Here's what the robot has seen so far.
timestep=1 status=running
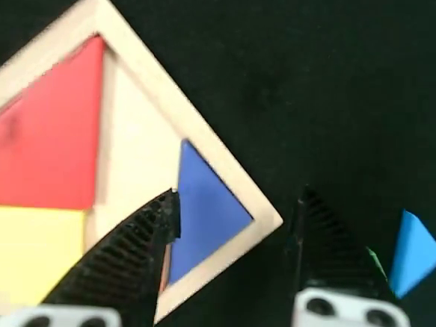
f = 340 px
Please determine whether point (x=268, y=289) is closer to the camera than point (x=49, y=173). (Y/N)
N
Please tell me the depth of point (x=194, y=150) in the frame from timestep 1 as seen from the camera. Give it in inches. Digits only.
6
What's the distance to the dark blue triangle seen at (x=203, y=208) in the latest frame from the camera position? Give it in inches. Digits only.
6
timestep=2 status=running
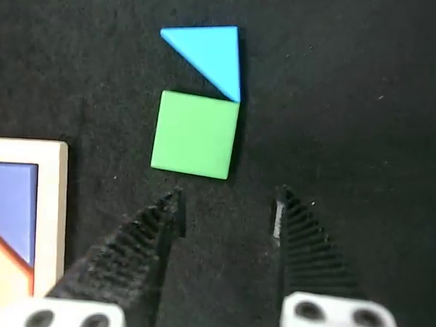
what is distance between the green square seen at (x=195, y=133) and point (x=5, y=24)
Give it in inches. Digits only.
4
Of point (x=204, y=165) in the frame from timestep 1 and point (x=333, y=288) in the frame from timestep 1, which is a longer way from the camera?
point (x=204, y=165) in the frame from timestep 1
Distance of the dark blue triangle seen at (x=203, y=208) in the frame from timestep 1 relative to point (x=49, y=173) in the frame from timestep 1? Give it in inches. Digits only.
3
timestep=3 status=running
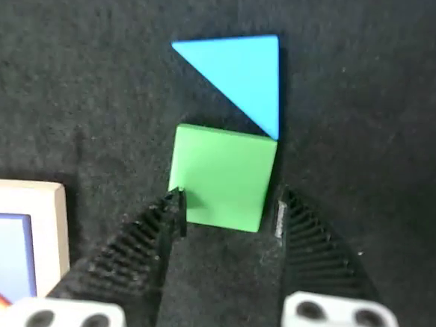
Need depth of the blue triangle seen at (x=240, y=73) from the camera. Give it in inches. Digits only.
4
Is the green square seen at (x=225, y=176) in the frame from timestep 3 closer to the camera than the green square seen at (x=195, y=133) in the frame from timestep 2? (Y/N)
Y
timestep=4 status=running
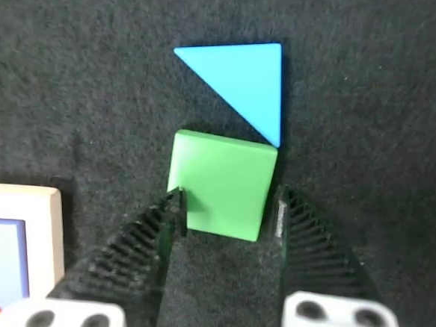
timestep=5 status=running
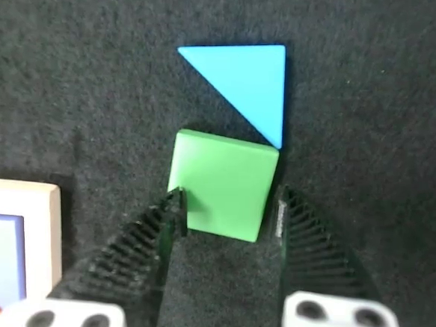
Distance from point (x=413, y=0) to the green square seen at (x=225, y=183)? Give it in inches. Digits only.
3
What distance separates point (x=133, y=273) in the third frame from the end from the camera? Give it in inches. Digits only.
3
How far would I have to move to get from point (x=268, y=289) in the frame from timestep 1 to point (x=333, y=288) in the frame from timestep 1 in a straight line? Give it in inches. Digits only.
4
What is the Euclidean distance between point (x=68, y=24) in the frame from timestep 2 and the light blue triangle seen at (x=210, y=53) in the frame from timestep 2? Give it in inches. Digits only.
3
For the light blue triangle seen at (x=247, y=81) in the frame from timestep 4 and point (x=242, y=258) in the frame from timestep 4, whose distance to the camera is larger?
point (x=242, y=258) in the frame from timestep 4
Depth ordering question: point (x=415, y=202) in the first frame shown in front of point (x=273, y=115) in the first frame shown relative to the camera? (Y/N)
N
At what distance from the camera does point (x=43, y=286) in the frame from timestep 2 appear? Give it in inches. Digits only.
6
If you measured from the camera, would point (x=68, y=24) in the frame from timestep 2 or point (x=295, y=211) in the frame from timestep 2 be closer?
point (x=295, y=211) in the frame from timestep 2
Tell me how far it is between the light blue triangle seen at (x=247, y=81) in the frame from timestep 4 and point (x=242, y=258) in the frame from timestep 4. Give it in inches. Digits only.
3
